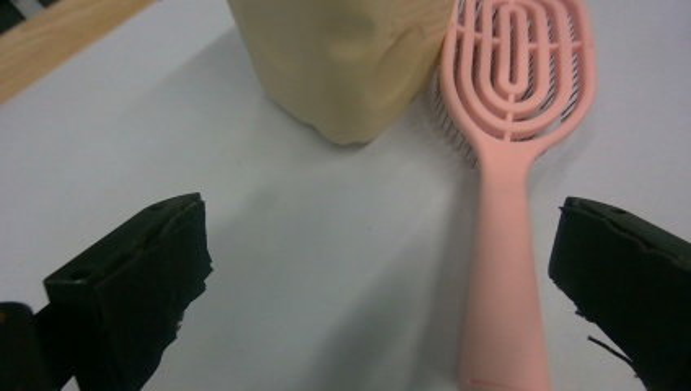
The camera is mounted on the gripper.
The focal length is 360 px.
Query: How far do you reckon the spot at (406, 43) is from the spot at (372, 313)? I need it in cm. Use a full sentence.
Result: In the real scene, the spot at (406, 43) and the spot at (372, 313) are separated by 11.8 centimetres, point to point.
Query: Can you measure the spot at (525, 258) to the spot at (452, 155)? I need it in cm. Use a full sentence.
Result: The spot at (525, 258) and the spot at (452, 155) sit about 7.1 centimetres from each other.
Query: Is the spot at (313, 212) nearer to the point the photo was taken from than the spot at (525, 258)? Write 1 for yes and 0 for no.
Result: 0
